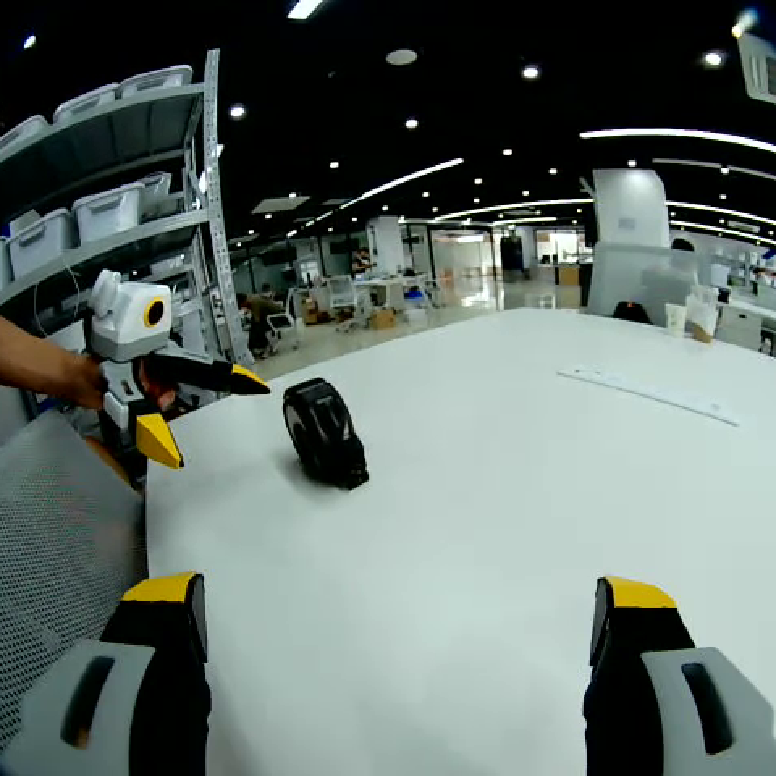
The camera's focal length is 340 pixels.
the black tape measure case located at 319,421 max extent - 10.2 cm
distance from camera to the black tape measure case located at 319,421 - 29.2 cm
